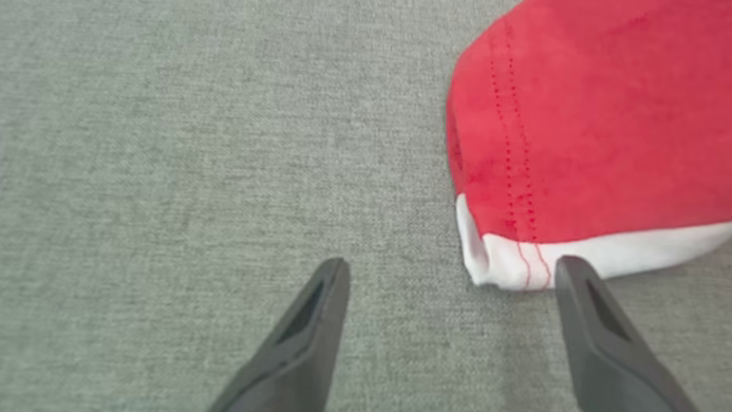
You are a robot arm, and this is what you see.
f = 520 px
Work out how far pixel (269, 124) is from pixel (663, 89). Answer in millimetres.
112
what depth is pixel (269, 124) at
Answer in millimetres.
160
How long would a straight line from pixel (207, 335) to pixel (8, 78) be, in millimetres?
109
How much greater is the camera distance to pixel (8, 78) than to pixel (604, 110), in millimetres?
36
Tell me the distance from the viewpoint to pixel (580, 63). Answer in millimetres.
143
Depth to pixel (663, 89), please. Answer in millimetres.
132
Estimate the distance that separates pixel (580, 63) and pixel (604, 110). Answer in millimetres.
17
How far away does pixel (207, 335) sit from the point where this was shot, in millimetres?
121
